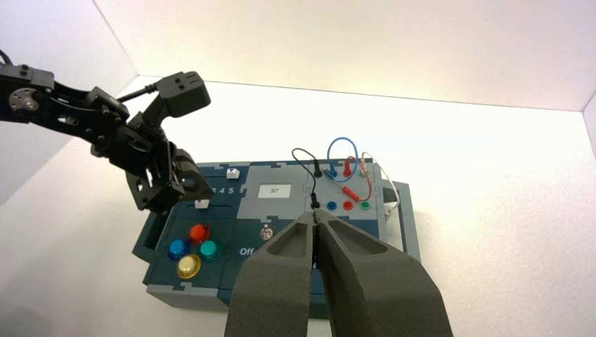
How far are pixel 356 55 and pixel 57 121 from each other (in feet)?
1.775

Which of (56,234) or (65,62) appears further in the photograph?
(65,62)

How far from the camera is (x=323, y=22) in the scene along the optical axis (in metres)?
0.601

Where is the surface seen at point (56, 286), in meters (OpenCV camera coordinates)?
(-0.388, 0.191, 0.485)

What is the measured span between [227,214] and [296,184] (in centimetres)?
11.2

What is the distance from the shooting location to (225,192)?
467 mm

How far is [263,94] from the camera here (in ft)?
2.463

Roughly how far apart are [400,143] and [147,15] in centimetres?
68.4

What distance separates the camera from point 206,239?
1.372 feet

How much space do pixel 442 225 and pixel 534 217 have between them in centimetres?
13.3

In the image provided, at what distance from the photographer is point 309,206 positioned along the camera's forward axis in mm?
426

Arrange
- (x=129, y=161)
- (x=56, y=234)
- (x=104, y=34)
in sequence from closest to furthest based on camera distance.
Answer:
(x=129, y=161) → (x=56, y=234) → (x=104, y=34)

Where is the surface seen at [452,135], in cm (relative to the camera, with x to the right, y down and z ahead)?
(30.6, -6.7, 57.0)

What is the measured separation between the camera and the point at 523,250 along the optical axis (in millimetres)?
414

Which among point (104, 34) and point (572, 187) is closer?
point (572, 187)

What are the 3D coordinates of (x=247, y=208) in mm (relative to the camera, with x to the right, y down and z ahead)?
(-68, 56, 441)

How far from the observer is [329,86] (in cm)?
71.5

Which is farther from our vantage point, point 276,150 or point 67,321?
point 276,150

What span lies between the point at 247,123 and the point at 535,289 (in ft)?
1.903

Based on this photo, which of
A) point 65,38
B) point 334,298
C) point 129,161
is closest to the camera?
point 334,298

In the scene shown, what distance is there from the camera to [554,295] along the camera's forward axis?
1.223ft

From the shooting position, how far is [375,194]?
16.35 inches

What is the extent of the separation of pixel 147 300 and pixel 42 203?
0.367 metres
